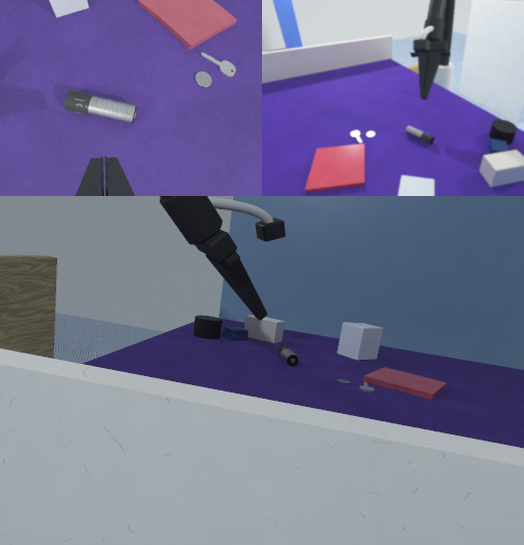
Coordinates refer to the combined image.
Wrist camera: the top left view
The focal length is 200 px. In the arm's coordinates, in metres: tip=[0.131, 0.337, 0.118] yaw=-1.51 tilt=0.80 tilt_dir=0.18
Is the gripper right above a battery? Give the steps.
Battery: pixel (101, 107)
Spot straight below the gripper: (114, 173)
Gap right in the image ~ -0.008 m
Gap up in the image ~ 0.060 m
Image right, in the arm's axes = (cos(yaw), sin(yaw)) = (cos(-1.51), sin(-1.51)) = (0.061, -0.998)
Image up, in the arm's axes = (-sin(yaw), cos(yaw)) = (0.998, 0.061)
Move = gap right * image right + gap up * image up = -0.008 * (0.061, -0.998) + 0.060 * (0.998, 0.061) = (0.059, 0.012) m
Goal = tip + move = (0.131, 0.337) + (0.059, 0.012) = (0.190, 0.349) m
Length of the move = sqrt(0.059**2 + 0.012**2) = 0.060 m
Lined up (within 0.02 m)? 0.060 >= 0.02, so no
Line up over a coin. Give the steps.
Coin: pixel (203, 79)
Spot straight below the gripper: (114, 173)
Gap right in the image ~ 0.107 m
Gap up in the image ~ 0.094 m
Image right, in the arm's axes = (cos(yaw), sin(yaw)) = (cos(-1.51), sin(-1.51)) = (0.061, -0.998)
Image up, in the arm's axes = (-sin(yaw), cos(yaw)) = (0.998, 0.061)
Move = gap right * image right + gap up * image up = 0.107 * (0.061, -0.998) + 0.094 * (0.998, 0.061) = (0.100, -0.101) m
Goal = tip + move = (0.131, 0.337) + (0.100, -0.101) = (0.231, 0.236) m
Length of the move = sqrt(0.100**2 + (-0.101)**2) = 0.142 m
Lined up before moving (within 0.02 m)? 0.142 >= 0.02, so no
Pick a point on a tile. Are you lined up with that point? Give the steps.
Tile: pixel (190, 18)
Spot straight below the gripper: (114, 173)
Gap right in the image ~ 0.115 m
Gap up in the image ~ 0.187 m
Image right, in the arm's axes = (cos(yaw), sin(yaw)) = (cos(-1.51), sin(-1.51)) = (0.061, -0.998)
Image up, in the arm's axes = (-sin(yaw), cos(yaw)) = (0.998, 0.061)
Move = gap right * image right + gap up * image up = 0.115 * (0.061, -0.998) + 0.187 * (0.998, 0.061) = (0.194, -0.103) m
Goal = tip + move = (0.131, 0.337) + (0.194, -0.103) = (0.325, 0.234) m
Length of the move = sqrt(0.194**2 + (-0.103)**2) = 0.220 m
Lined up (within 0.02 m)? 0.220 >= 0.02, so no
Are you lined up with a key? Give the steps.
Key: pixel (223, 66)
Spot straight below the gripper: (114, 173)
Gap right in the image ~ 0.140 m
Gap up in the image ~ 0.111 m
Image right, in the arm's axes = (cos(yaw), sin(yaw)) = (cos(-1.51), sin(-1.51)) = (0.061, -0.998)
Image up, in the arm's axes = (-sin(yaw), cos(yaw)) = (0.998, 0.061)
Move = gap right * image right + gap up * image up = 0.140 * (0.061, -0.998) + 0.111 * (0.998, 0.061) = (0.119, -0.133) m
Goal = tip + move = (0.131, 0.337) + (0.119, -0.133) = (0.250, 0.204) m
Length of the move = sqrt(0.119**2 + (-0.133)**2) = 0.178 m
Lined up (within 0.02 m)? 0.178 >= 0.02, so no
